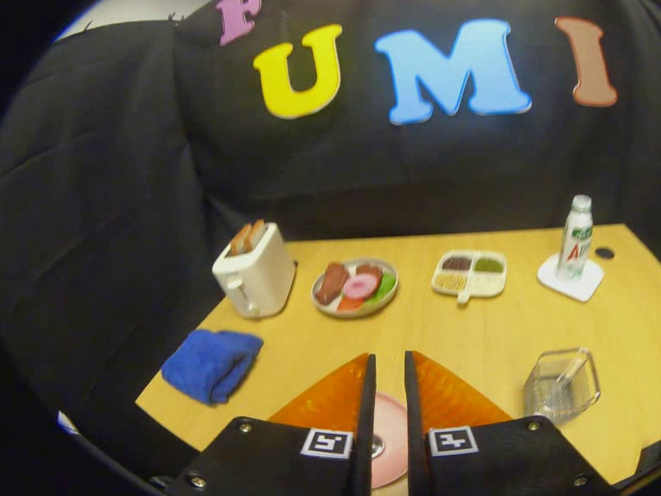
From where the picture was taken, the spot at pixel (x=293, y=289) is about 73 centimeters away.
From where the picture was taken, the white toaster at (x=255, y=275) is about 59 centimeters away.
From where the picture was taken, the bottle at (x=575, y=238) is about 40 centimeters away.
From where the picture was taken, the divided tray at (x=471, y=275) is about 58 centimeters away.
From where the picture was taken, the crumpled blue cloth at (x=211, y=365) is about 44 centimeters away.
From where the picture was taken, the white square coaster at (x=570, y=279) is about 43 centimeters away.
